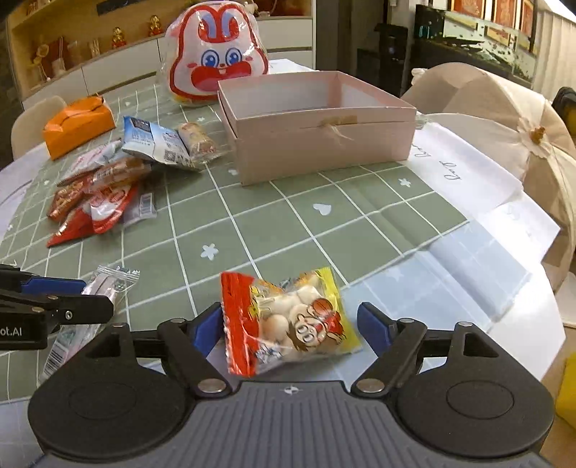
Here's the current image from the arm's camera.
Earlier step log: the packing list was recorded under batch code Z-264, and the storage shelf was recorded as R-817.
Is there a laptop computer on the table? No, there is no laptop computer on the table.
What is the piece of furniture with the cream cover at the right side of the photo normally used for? It is normally used for sitting on.
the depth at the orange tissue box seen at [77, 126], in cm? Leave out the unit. 35.7
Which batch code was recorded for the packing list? Z-264
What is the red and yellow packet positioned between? The red and yellow packet is between the two black gripper fingers.
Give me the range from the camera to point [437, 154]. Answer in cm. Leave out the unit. 30.5
